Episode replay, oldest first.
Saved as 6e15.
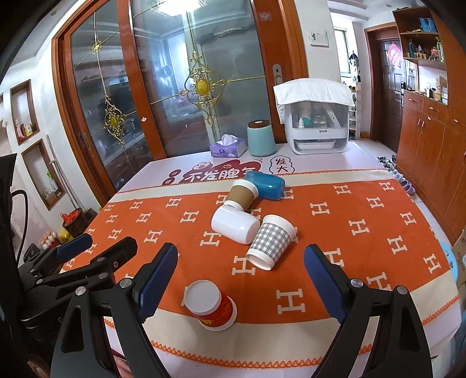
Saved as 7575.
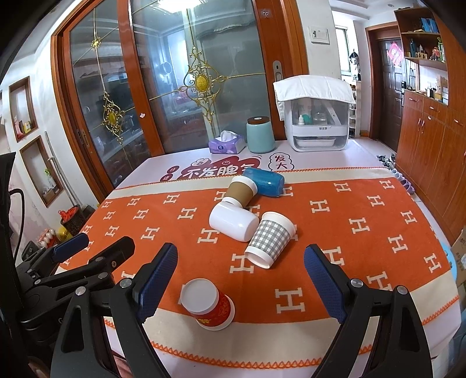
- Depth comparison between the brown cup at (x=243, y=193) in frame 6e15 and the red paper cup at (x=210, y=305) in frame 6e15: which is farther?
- The brown cup lies farther out.
